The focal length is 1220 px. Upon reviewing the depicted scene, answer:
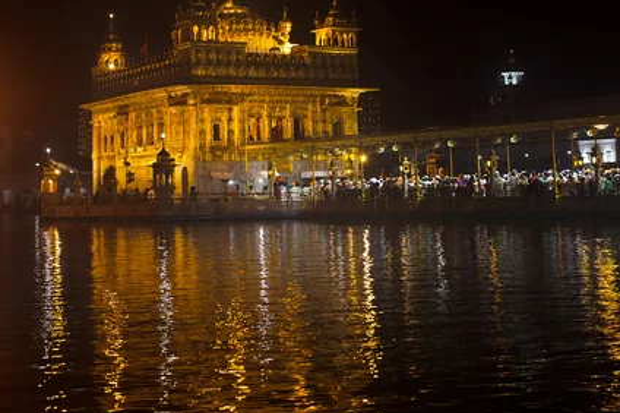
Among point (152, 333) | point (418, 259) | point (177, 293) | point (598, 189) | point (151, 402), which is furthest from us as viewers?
point (598, 189)

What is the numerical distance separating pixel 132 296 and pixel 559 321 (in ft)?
20.7

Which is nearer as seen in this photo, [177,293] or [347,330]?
[347,330]

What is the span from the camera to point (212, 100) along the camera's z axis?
233ft

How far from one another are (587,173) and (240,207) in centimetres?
1662

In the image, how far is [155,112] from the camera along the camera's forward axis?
245ft

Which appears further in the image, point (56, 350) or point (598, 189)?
point (598, 189)

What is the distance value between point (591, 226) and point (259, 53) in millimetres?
39010

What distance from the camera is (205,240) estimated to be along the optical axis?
34.1m

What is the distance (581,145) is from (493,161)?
26764 millimetres

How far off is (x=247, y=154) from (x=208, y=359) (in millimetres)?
60165

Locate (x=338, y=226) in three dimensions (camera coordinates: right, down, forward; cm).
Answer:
(103, 71, 4438)

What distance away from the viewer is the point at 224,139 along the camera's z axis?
71345mm

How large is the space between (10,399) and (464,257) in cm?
1540

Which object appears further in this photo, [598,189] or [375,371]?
[598,189]

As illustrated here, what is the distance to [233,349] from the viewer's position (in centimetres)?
1154

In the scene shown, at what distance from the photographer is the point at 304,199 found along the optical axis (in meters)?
57.5

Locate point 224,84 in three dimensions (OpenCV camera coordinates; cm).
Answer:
(-497, -710, 7107)

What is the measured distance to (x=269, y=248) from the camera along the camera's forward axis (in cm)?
2912

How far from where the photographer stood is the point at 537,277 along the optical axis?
18524 mm

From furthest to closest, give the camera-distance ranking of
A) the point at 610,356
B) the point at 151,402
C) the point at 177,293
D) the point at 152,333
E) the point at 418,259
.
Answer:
the point at 418,259, the point at 177,293, the point at 152,333, the point at 610,356, the point at 151,402

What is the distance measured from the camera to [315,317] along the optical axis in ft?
46.0

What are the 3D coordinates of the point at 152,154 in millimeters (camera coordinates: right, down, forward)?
(-9662, -3194, 74974)
